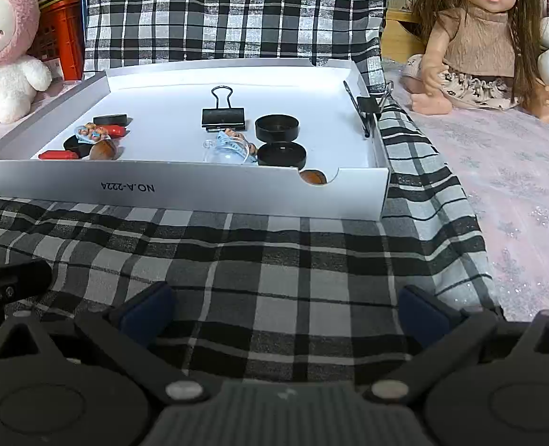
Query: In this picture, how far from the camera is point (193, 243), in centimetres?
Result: 18.5 centimetres
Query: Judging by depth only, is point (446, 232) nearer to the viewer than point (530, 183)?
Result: yes
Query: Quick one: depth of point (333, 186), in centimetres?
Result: 18.4 centimetres
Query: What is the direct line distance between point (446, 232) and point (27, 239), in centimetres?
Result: 24.9 centimetres
